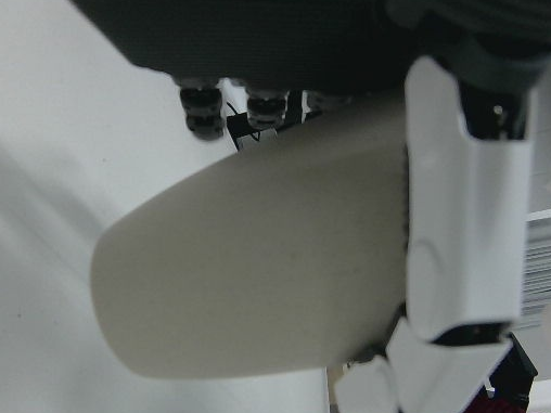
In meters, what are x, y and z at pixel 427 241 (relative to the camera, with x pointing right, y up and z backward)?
(0.025, -0.006, -0.082)

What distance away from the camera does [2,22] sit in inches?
10.81

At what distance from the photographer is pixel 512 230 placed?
77mm

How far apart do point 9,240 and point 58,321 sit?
52 millimetres

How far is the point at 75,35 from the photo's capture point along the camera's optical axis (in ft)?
1.142

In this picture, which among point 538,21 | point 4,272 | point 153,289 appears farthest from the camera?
point 4,272

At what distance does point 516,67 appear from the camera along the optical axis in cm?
6.9

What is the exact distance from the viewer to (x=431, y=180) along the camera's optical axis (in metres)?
0.080

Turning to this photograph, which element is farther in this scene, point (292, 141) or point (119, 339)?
point (119, 339)

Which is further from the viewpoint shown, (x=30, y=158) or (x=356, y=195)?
(x=30, y=158)

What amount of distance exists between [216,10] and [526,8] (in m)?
0.044

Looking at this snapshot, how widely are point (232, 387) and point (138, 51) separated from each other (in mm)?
465

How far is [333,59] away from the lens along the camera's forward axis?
90mm

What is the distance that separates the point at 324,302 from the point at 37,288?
0.660ft

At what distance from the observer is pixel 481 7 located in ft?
0.208

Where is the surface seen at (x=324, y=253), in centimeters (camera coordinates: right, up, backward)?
(1.0, -1.0, -10.4)

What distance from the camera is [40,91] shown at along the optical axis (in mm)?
296

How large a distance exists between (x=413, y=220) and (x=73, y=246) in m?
0.253

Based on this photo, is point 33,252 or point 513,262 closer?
point 513,262

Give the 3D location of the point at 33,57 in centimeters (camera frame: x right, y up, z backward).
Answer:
(-14.3, 8.8, -29.5)

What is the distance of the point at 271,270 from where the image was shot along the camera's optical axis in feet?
0.355

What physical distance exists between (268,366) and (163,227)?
0.042 meters

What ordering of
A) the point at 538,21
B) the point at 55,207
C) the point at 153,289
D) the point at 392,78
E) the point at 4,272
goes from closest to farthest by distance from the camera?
the point at 538,21 < the point at 392,78 < the point at 153,289 < the point at 4,272 < the point at 55,207
